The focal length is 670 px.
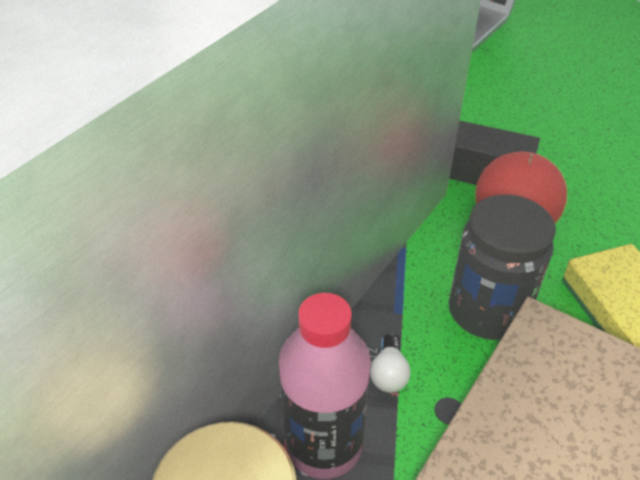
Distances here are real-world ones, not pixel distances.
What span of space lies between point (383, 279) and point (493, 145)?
0.186m

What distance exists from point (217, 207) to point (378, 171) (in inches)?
7.57

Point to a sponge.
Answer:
(609, 290)

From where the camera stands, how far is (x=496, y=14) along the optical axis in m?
0.926

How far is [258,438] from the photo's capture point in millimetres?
373

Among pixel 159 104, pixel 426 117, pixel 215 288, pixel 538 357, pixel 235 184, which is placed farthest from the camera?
pixel 426 117

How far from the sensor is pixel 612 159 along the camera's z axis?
2.372ft

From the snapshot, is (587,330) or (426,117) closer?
(587,330)

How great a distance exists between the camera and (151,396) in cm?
36.0

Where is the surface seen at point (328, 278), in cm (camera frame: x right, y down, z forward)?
(0.6, 2.9, 50.6)

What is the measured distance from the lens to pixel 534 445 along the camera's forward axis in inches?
16.14

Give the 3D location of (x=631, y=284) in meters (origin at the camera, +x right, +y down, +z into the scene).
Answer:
(0.261, 0.037, 0.562)

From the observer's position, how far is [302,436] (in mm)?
438

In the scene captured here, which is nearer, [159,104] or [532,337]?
[159,104]

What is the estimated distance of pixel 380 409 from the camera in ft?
1.679

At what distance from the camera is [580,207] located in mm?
670

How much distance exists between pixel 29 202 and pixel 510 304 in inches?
14.95

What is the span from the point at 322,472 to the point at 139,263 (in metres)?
0.237

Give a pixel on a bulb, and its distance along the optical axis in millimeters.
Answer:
(390, 366), 503 millimeters
